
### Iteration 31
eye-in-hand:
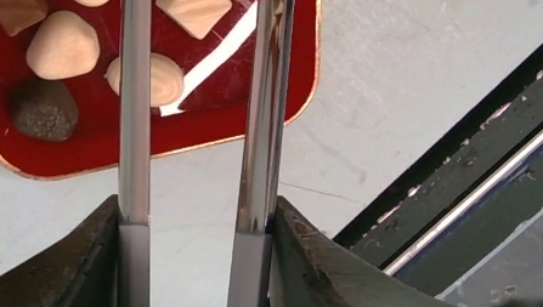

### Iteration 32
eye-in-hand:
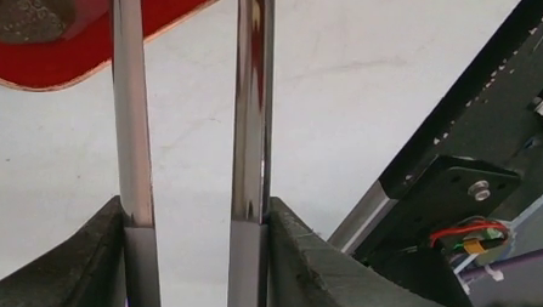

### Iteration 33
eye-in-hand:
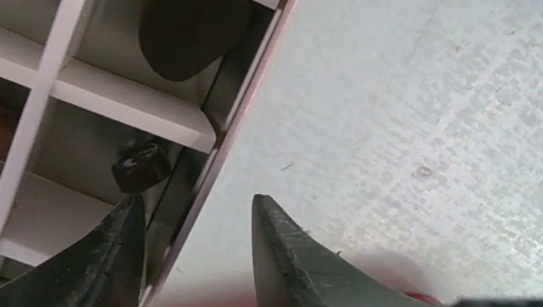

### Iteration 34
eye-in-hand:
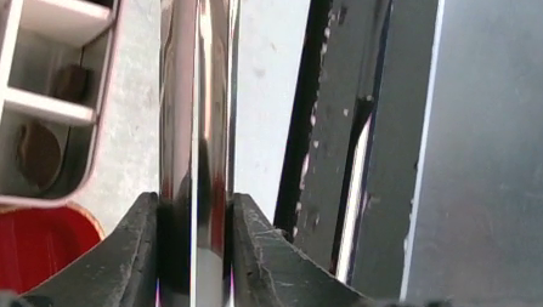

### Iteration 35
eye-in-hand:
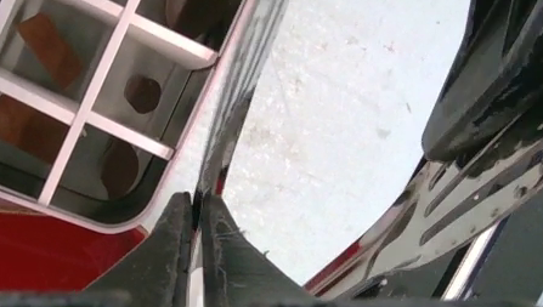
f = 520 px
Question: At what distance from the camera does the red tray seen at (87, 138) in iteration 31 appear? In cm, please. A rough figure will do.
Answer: 26

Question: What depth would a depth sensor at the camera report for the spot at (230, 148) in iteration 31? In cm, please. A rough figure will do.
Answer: 31

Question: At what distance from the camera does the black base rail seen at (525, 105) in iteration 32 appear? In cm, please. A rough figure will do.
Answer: 32

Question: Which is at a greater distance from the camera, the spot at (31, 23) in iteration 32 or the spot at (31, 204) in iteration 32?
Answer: spot at (31, 204) in iteration 32

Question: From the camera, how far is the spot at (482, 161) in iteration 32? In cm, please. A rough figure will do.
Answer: 35

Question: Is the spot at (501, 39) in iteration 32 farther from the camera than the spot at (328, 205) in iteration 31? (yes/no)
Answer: No

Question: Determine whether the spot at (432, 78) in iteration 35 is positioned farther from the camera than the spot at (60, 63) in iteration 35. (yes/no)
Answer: Yes

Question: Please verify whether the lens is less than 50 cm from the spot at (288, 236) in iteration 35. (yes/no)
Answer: Yes

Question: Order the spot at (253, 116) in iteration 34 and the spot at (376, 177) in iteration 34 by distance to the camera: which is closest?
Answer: spot at (253, 116) in iteration 34

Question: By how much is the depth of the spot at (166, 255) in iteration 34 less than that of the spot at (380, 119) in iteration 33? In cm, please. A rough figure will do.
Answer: 7

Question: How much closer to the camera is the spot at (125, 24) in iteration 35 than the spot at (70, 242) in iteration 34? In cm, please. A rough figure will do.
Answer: 5

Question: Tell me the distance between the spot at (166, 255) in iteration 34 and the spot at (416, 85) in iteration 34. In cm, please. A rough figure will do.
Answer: 37

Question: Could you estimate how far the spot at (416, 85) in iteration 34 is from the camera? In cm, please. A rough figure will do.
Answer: 45

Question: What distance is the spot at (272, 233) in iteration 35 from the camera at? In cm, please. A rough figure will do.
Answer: 32

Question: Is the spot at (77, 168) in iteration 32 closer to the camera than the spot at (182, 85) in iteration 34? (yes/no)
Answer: No

